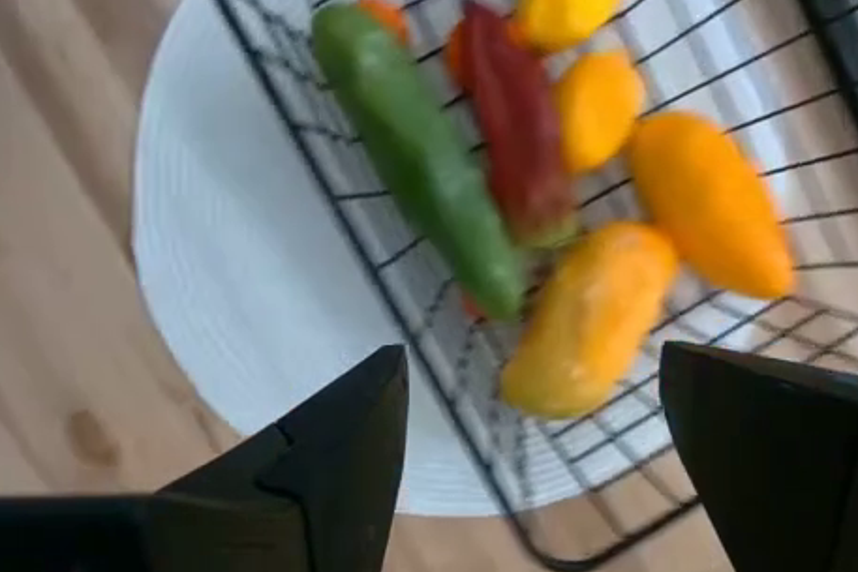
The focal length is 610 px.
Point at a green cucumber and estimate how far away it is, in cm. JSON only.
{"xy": [417, 149], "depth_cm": 27.8}
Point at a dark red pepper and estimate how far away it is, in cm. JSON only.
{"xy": [530, 179], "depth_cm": 29.0}
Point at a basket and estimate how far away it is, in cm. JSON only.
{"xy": [746, 30], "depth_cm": 36.6}
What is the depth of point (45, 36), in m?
0.318
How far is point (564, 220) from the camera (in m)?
0.300
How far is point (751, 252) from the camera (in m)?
0.305
